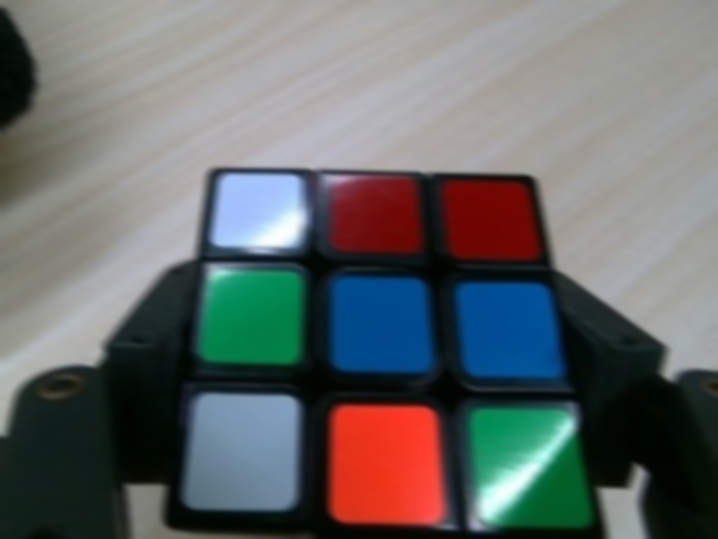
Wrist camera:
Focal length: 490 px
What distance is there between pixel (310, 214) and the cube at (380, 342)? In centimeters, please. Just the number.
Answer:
2.2
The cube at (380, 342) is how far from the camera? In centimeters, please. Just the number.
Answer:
6.7
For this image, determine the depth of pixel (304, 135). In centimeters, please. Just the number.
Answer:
16.0
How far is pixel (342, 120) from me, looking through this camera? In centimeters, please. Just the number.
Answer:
16.5
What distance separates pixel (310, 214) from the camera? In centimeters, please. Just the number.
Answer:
7.4
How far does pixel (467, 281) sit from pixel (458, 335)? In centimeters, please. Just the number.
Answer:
0.8
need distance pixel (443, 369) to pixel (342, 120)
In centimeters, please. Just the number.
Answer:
11.8
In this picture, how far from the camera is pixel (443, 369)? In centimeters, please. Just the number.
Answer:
6.7
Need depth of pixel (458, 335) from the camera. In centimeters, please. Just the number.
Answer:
6.8
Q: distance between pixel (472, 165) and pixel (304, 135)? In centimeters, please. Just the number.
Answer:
5.6
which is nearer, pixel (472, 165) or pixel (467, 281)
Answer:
pixel (467, 281)
